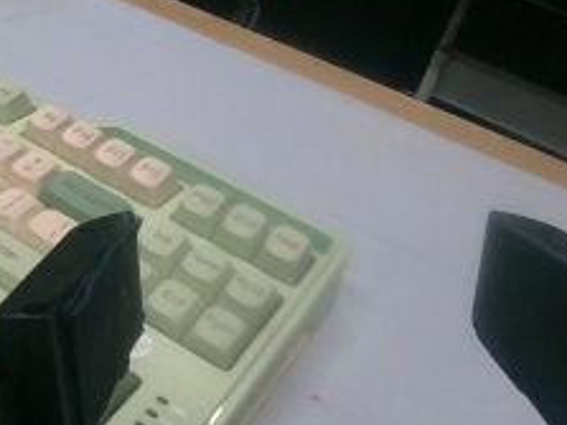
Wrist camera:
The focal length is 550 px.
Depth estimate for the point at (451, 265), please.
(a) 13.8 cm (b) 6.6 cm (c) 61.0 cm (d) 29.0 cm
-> d
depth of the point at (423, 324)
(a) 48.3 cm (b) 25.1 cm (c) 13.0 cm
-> b
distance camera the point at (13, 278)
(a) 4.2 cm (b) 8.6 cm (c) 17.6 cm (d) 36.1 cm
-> c
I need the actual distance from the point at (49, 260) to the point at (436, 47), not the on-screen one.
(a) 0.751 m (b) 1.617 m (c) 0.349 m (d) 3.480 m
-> b
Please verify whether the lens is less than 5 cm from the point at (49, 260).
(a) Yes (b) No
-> b
